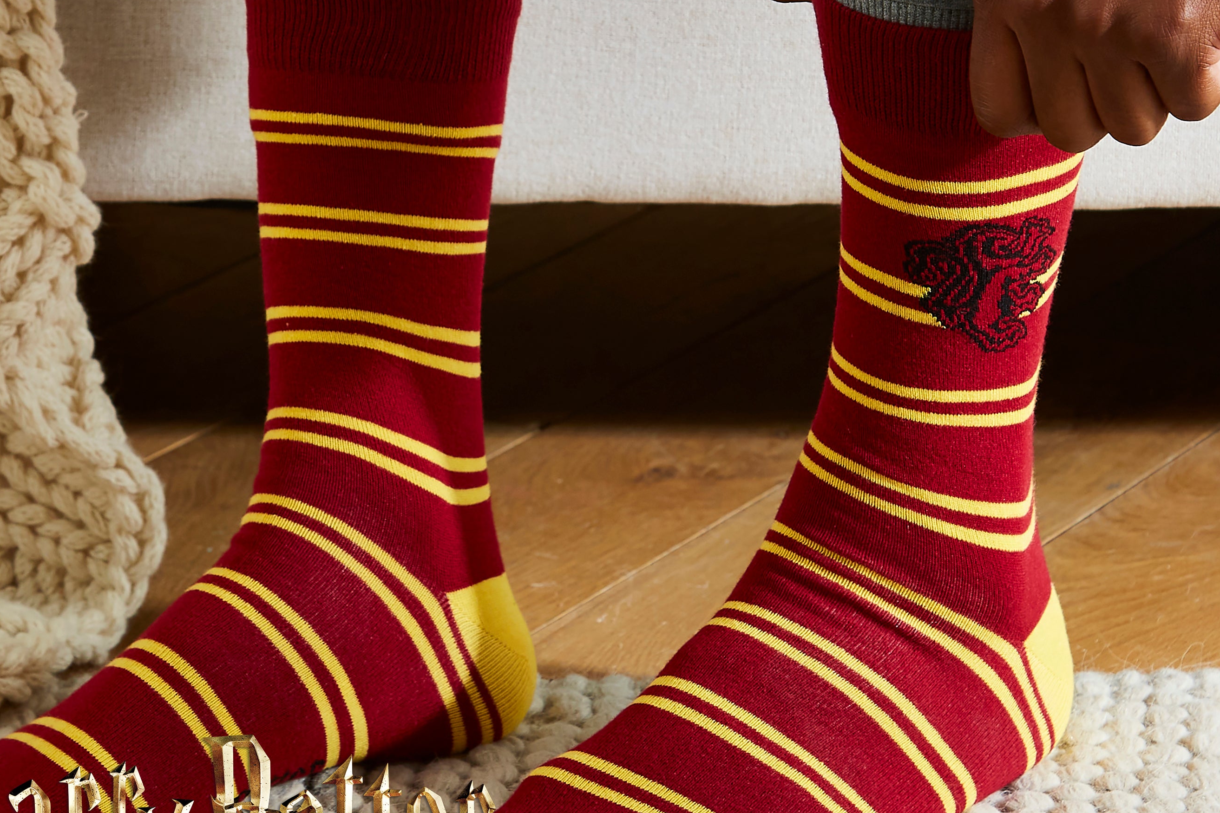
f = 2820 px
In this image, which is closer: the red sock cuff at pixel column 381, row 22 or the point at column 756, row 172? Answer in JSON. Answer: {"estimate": "red sock cuff at pixel column 381, row 22"}
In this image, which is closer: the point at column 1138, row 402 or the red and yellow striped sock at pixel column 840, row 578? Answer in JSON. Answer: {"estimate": "red and yellow striped sock at pixel column 840, row 578"}
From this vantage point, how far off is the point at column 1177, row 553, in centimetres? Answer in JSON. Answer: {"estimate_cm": 124.2}
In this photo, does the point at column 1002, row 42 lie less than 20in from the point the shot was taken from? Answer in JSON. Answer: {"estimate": false}
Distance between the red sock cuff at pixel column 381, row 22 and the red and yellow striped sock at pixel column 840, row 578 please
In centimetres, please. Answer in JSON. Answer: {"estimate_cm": 27.0}
